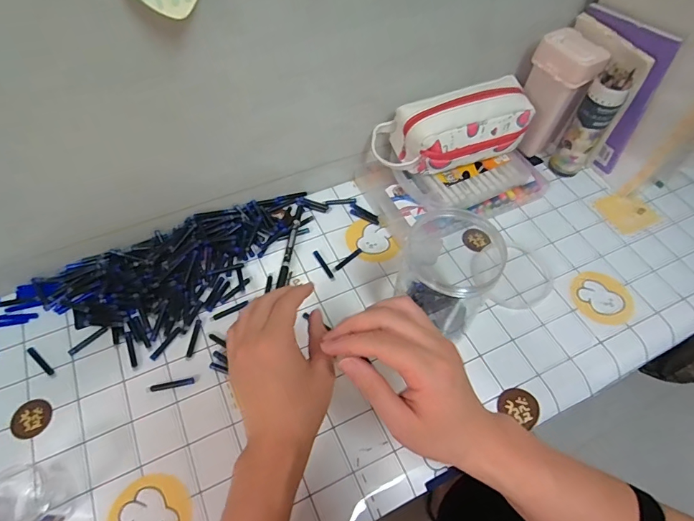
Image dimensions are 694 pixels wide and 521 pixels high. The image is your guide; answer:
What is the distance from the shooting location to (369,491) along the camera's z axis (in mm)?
432

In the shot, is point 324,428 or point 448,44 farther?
point 448,44

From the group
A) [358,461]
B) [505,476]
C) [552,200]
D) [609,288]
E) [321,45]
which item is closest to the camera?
[505,476]

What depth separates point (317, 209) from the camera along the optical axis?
63.4 centimetres

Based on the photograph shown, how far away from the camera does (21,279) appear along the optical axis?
0.542 metres

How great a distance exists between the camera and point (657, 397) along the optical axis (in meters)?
1.461

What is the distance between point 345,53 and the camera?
0.532 metres

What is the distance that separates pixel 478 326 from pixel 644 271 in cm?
27.3

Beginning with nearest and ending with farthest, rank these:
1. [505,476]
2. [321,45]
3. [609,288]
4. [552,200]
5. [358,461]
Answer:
[505,476]
[358,461]
[321,45]
[609,288]
[552,200]

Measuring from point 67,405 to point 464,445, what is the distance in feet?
1.372

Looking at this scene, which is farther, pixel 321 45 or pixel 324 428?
pixel 321 45

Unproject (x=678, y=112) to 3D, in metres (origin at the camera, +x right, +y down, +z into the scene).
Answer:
(0.459, -0.205, 0.590)

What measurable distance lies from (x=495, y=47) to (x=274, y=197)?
1.278ft

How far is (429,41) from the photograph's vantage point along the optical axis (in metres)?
0.584

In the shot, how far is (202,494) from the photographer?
0.420m

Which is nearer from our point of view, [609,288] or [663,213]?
[609,288]

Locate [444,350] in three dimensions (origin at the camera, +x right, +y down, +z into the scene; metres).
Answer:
(0.075, 0.069, 0.328)

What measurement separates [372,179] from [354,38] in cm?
20.4

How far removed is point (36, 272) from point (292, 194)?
1.143 ft

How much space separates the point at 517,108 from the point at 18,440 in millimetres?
712

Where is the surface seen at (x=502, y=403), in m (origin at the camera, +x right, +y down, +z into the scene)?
(0.179, 0.164, 0.489)

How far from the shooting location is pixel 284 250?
587 millimetres

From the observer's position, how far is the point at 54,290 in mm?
534
